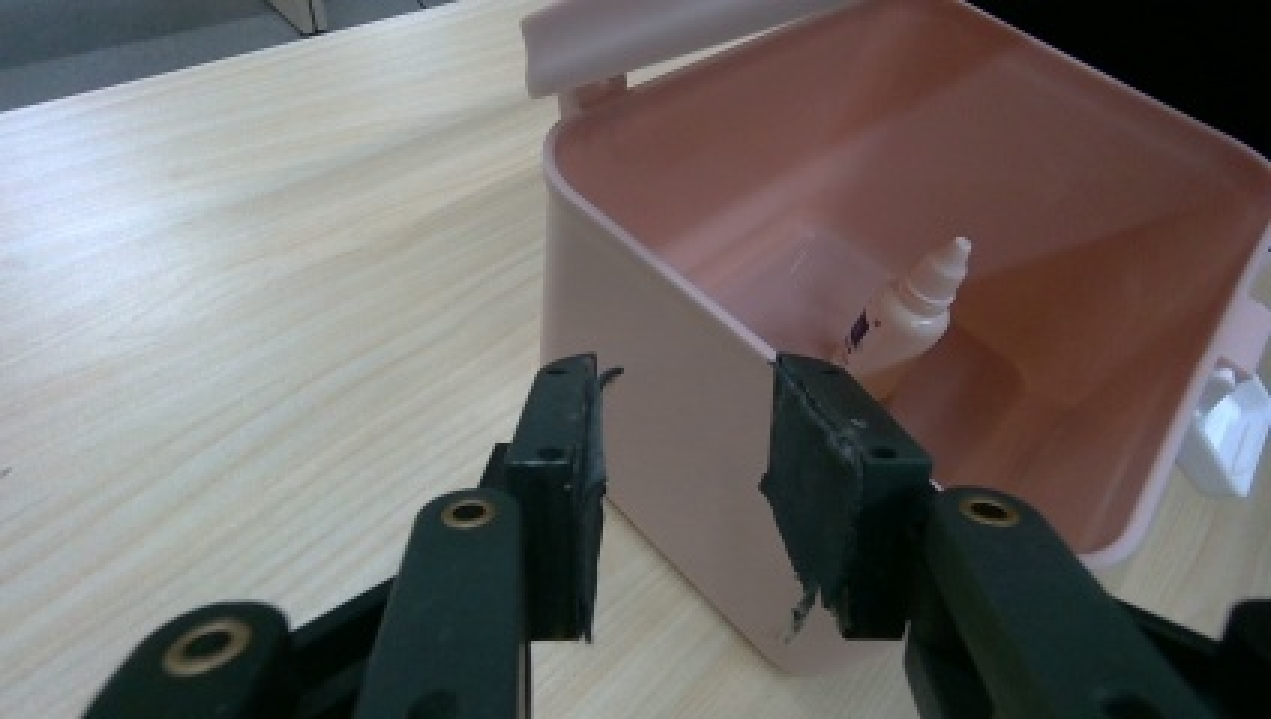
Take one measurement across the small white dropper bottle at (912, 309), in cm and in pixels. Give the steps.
True size ~ 2.8 cm
Edge pixels: (886, 286), (940, 334)
Size in the image = sqrt((940 - 886)**2 + (334 - 286)**2) = 72 px
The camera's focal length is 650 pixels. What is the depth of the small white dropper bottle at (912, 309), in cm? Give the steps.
Depth = focal length * true size / size in the image = 650 * 2.8 / 72 = 25.3 cm
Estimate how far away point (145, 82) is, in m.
0.346
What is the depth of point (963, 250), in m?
0.240
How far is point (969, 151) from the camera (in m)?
0.284
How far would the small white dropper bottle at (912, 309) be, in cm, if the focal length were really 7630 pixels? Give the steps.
Depth = focal length * true size / size in the image = 7630 * 2.8 / 72 = 296.7 cm
